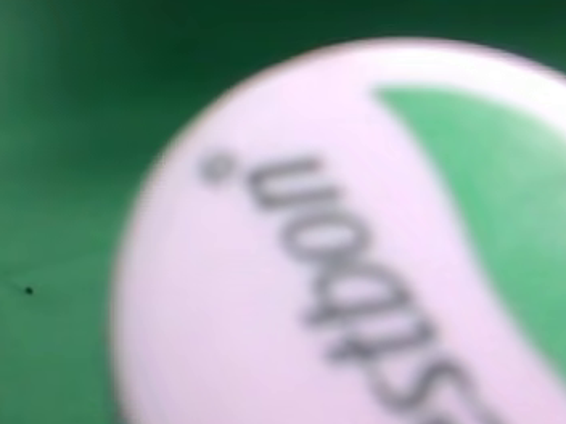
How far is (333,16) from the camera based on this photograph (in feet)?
1.31

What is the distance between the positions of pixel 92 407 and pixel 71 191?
0.10m

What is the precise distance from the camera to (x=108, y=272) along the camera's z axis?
1.197ft

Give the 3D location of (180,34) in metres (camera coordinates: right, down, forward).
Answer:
(-0.052, -0.091, 0.407)

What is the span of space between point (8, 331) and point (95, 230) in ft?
0.19

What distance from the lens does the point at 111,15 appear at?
0.41 meters

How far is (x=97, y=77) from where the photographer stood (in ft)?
1.32

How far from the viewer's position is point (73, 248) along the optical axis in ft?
1.23

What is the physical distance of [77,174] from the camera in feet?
1.27

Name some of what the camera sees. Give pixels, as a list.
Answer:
- water bottle [426,331]

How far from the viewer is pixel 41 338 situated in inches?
14.28

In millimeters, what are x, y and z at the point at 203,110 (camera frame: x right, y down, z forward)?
(-39, -50, 391)

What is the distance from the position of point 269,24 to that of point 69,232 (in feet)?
0.46

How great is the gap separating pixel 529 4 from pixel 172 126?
18.9 centimetres

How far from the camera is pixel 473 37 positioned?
0.39 metres
